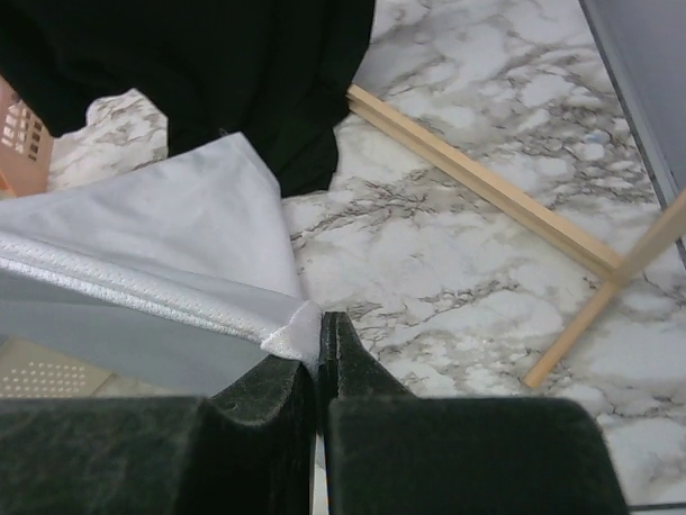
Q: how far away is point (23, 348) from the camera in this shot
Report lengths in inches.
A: 15.5 in.
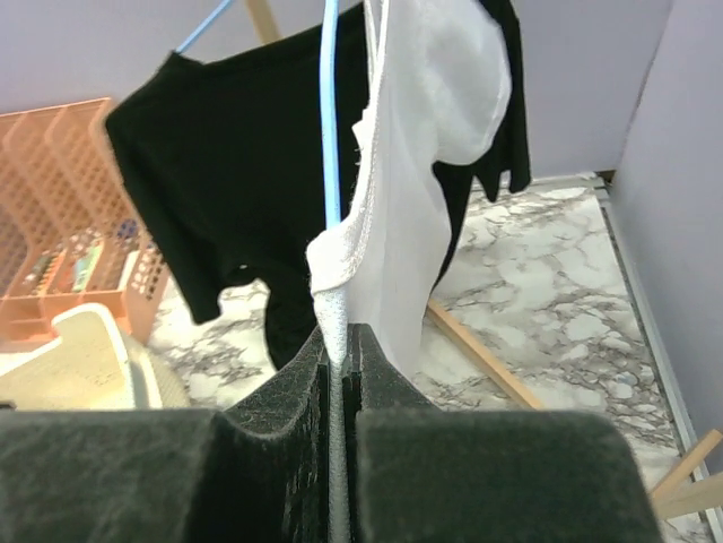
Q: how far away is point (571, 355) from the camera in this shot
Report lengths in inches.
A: 24.3 in.
